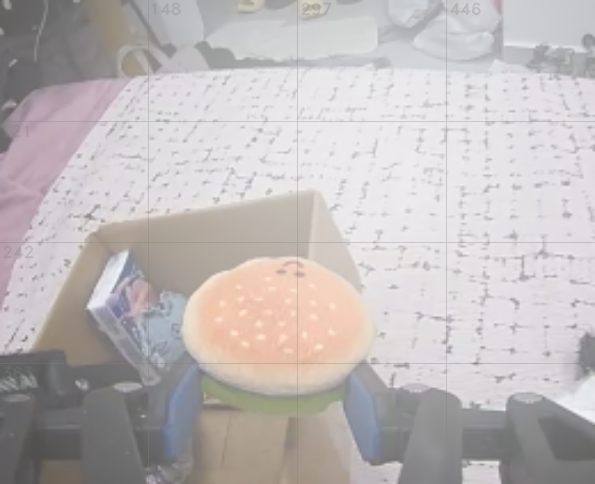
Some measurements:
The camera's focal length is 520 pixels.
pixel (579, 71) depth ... 120.1 centimeters.
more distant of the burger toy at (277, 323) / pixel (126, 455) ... The burger toy at (277, 323).
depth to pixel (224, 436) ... 27.4 centimeters.
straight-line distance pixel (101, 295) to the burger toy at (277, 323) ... 19.0 centimeters.
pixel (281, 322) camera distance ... 11.9 centimeters.
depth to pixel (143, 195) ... 47.9 centimeters.
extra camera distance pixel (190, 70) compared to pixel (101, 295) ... 85.8 centimeters.
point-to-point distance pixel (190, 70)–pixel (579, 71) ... 101.5 centimeters.
